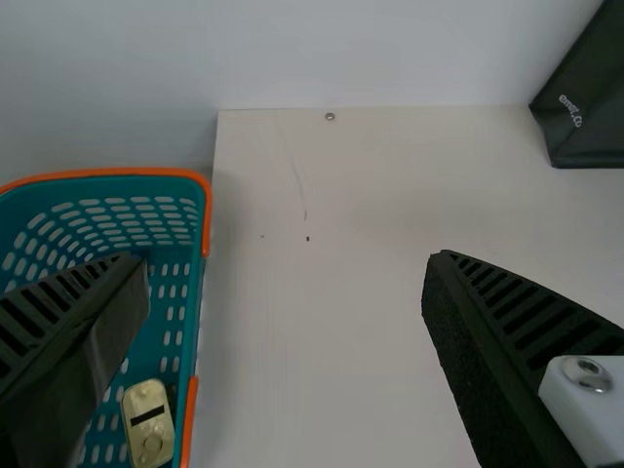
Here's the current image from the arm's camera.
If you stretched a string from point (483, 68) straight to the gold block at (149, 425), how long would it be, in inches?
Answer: It's about 25.7 inches.
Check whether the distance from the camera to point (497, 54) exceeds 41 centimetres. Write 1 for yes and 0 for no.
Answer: 1
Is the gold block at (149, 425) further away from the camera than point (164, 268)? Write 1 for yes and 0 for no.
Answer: 0
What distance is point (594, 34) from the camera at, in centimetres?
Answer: Roughly 46.6 centimetres.
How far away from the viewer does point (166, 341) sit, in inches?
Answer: It's about 22.0 inches away.
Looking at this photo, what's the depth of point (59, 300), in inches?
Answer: Somewhere near 3.5 inches.
